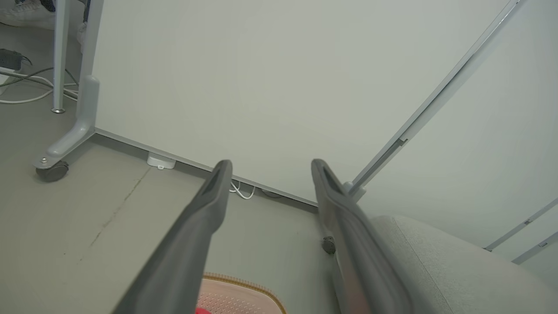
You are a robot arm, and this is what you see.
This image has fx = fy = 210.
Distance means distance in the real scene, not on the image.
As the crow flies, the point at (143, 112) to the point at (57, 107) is three hundred ninety-two millimetres.
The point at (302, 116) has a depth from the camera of seven hundred eight millimetres.
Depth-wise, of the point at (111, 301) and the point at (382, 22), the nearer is the point at (111, 301).
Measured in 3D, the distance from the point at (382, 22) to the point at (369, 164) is four hundred ninety-nine millimetres.
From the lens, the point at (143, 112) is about six hundred fifty millimetres away.
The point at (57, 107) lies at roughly seven hundred twenty-nine millimetres from the camera.
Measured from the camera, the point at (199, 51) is five hundred seventy-four millimetres away.
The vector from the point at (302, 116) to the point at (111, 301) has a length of six hundred seventy-two millimetres.
